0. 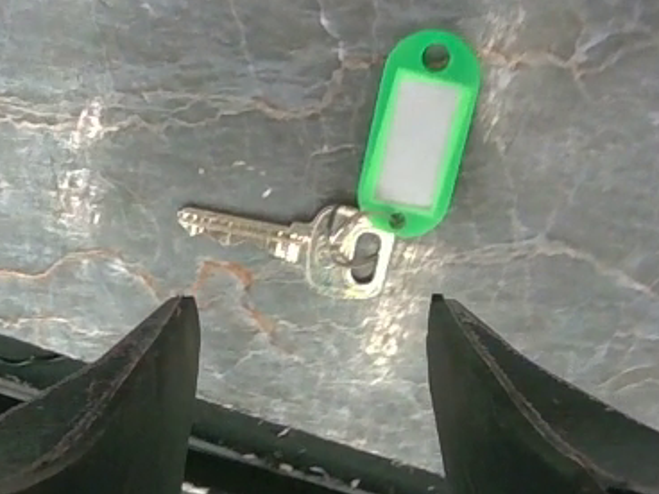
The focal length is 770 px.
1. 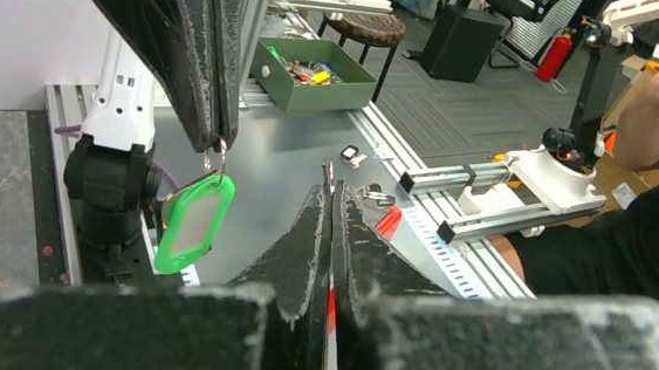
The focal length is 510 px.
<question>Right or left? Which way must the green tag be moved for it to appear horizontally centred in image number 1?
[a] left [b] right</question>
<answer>[b]</answer>
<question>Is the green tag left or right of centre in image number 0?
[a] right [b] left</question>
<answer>[a]</answer>
